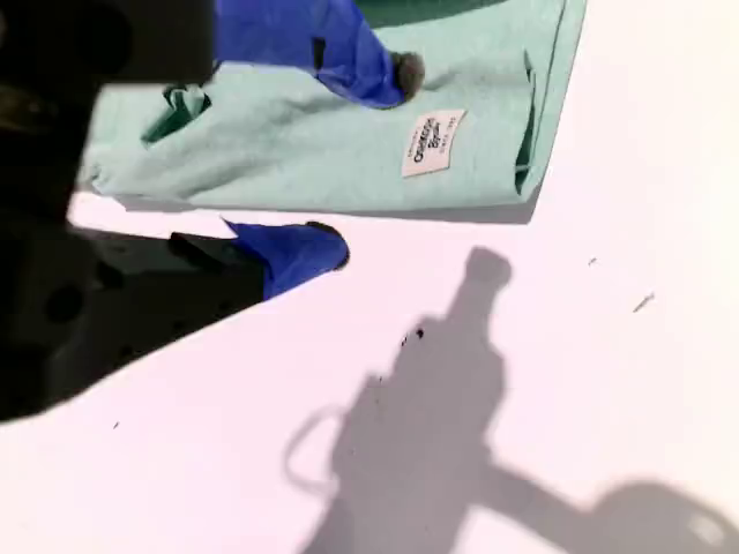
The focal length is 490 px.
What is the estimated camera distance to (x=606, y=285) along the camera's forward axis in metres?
0.15

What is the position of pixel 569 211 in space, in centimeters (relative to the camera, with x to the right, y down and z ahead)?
(5.4, -1.9, 15.3)

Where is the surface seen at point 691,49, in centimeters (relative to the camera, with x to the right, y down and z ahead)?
(8.1, -6.6, 14.0)

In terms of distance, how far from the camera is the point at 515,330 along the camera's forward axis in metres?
0.16

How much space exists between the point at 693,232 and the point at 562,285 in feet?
0.12

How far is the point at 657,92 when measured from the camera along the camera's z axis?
0.14m

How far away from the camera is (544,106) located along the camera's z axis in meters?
0.16

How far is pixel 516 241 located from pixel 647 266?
0.126 feet

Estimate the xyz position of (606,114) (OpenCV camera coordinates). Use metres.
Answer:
(0.063, -0.050, 0.150)

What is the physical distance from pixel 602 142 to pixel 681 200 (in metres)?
0.03

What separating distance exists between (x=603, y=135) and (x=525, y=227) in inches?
1.45

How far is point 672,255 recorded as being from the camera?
0.14m

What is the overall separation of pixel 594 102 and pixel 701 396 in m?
0.10

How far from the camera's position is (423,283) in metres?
0.18

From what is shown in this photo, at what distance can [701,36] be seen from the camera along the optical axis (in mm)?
139

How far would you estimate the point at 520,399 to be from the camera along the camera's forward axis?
0.16 metres

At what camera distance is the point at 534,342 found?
0.16 meters

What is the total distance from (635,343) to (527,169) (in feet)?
0.22
